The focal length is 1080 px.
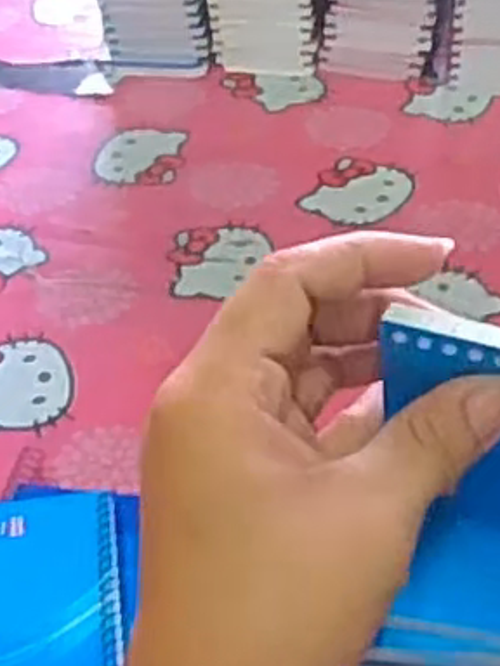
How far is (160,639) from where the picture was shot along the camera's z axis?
24.0cm

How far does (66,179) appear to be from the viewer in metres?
0.843

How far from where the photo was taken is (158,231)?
0.787 meters

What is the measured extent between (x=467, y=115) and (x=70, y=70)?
14.00 inches

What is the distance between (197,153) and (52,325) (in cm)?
21.5

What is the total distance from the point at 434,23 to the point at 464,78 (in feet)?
0.171

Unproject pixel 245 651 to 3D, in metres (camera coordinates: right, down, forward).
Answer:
(-0.001, 0.064, 0.223)

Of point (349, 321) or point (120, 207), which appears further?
point (120, 207)

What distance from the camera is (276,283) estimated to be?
258 mm

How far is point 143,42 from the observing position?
3.096ft

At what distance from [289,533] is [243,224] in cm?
57.1

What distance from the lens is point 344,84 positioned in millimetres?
915

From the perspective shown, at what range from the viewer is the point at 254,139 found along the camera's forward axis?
86.4cm

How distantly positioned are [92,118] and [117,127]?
0.084ft

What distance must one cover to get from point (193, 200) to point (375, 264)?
56.0cm

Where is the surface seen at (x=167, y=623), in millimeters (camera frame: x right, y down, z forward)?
(-18, 62, 239)

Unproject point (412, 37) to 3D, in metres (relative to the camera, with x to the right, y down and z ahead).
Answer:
(0.137, -0.249, 0.895)

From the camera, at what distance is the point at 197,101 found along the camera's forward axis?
915 mm

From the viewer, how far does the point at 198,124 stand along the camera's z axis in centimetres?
89.0
